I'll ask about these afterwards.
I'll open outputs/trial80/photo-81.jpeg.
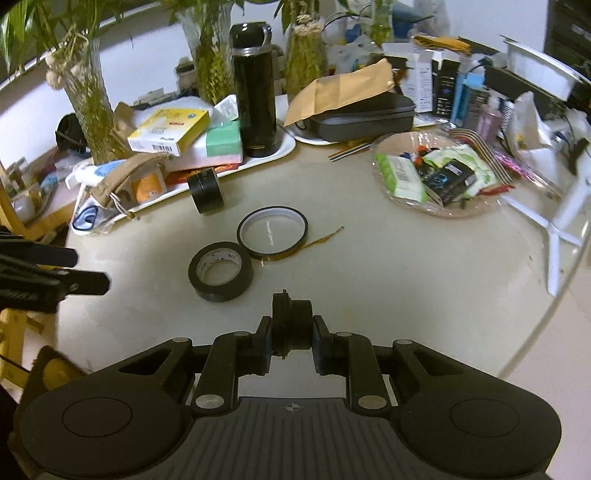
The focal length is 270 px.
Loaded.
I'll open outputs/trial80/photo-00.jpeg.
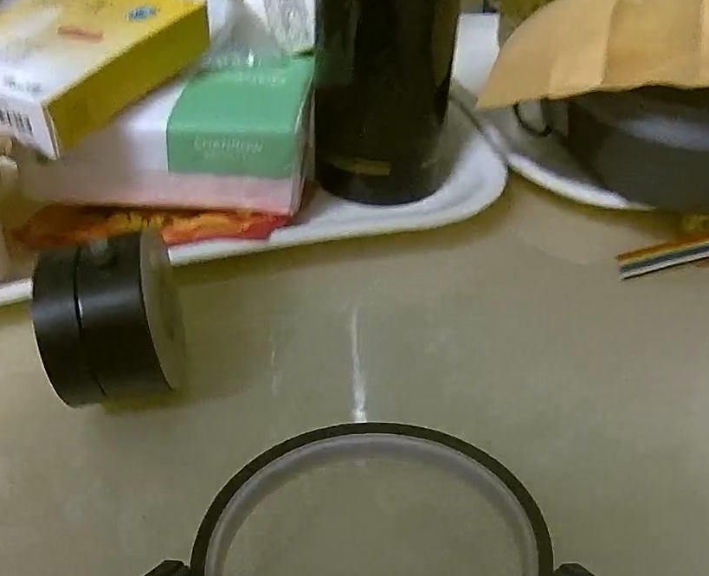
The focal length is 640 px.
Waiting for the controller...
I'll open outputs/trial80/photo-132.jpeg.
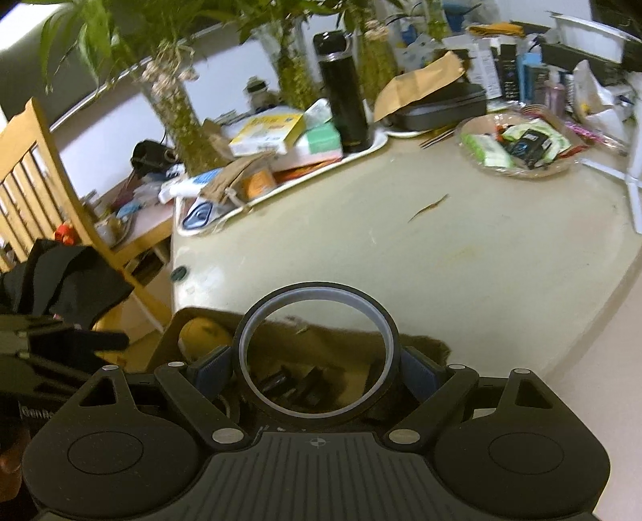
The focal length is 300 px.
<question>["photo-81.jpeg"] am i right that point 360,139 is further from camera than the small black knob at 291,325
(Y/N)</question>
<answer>Y</answer>
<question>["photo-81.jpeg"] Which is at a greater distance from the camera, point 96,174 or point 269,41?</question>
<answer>point 96,174</answer>
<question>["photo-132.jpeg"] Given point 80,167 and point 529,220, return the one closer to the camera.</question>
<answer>point 529,220</answer>
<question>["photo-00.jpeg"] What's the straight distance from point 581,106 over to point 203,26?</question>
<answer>17.9 cm</answer>
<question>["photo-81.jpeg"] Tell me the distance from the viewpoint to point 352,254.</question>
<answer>32.7 cm</answer>
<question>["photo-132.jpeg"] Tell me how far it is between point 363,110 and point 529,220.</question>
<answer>34.5 cm</answer>
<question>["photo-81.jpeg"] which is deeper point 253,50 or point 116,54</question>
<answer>point 116,54</answer>
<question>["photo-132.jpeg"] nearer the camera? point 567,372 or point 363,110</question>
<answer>point 567,372</answer>
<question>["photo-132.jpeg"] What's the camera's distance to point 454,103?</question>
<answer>45.6 cm</answer>
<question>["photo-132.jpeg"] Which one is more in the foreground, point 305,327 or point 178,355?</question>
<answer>point 305,327</answer>
